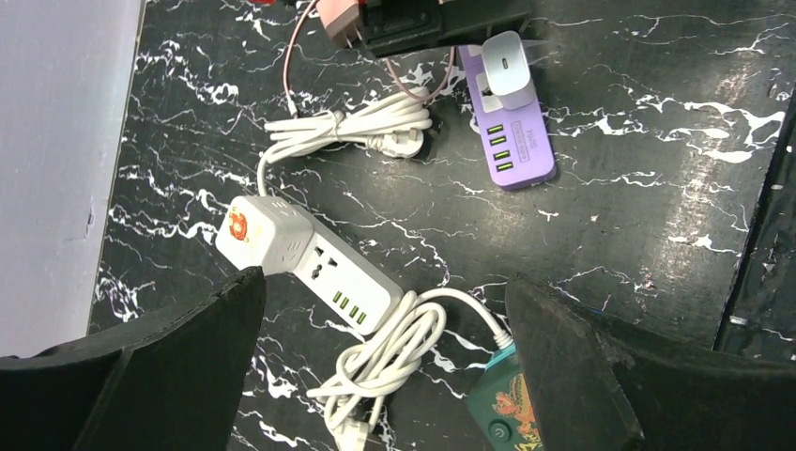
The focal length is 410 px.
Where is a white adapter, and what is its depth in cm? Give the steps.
Pixel: (272, 237)
Opposite edges: (226, 214), (395, 305)
Size in pixels = √((395 − 226)² + (305 − 214)²) = 192 px
Actual size ≈ 16.9 cm
Depth = focal length × actual size ÷ size in pixels = 410 × 16.9 ÷ 192 = 36.1 cm
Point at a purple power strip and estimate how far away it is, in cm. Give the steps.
Pixel: (515, 140)
Opposite edges: (477, 120), (539, 104)
Size in pixels = √((539 − 477)² + (120 − 104)²) = 64 px
Actual size ≈ 4.8 cm
Depth = focal length × actual size ÷ size in pixels = 410 × 4.8 ÷ 64 = 30.8 cm
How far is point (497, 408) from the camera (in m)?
0.261
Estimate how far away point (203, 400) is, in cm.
10.0
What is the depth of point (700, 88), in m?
0.294
